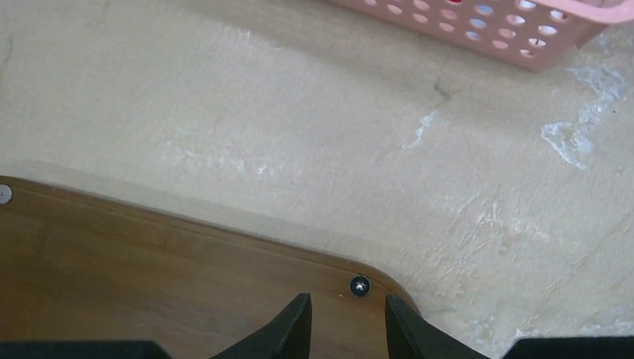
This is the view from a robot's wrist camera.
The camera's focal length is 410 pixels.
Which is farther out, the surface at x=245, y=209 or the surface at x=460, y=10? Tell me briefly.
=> The surface at x=245, y=209 is deeper.
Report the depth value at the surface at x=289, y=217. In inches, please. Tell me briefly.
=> It's about 10 in away.
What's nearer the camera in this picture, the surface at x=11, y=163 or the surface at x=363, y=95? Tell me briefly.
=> The surface at x=363, y=95 sits closer.
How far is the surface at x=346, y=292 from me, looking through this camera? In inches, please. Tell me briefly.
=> Depth: 8 in.
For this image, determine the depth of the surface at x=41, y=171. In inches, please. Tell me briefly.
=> 11 in, roughly.
